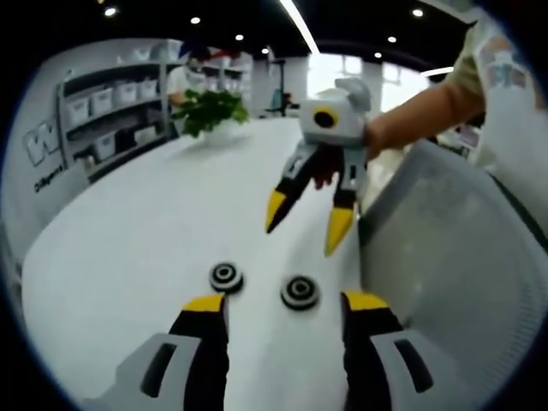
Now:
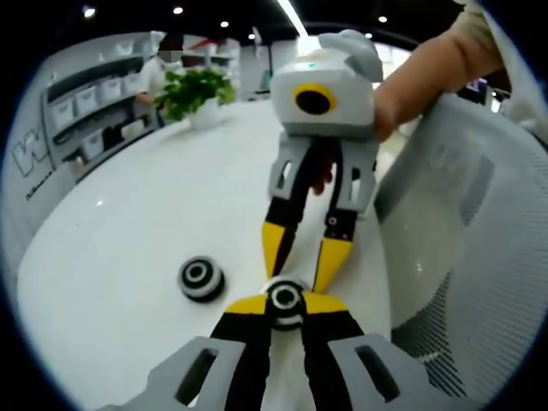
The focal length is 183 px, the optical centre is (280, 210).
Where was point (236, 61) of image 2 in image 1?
[249, 75]
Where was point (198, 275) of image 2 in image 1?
[225, 274]
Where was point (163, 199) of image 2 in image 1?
[188, 213]
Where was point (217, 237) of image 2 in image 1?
[236, 248]
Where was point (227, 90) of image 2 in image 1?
[241, 112]
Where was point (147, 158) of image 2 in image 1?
[166, 171]
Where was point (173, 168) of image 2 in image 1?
[193, 185]
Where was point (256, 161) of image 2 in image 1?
[267, 187]
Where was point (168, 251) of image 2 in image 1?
[196, 256]
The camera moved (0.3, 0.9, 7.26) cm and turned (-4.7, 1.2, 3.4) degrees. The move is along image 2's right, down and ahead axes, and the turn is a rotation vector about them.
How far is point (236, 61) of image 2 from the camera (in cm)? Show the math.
Same point in image 1: (249, 75)
Lens distortion: too large to triangulate
Depth by eye ≈ 316.6 cm
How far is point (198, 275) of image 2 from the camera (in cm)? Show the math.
Same point in image 1: (225, 274)
Lens distortion: too large to triangulate
Depth by eye ≈ 13.8 cm
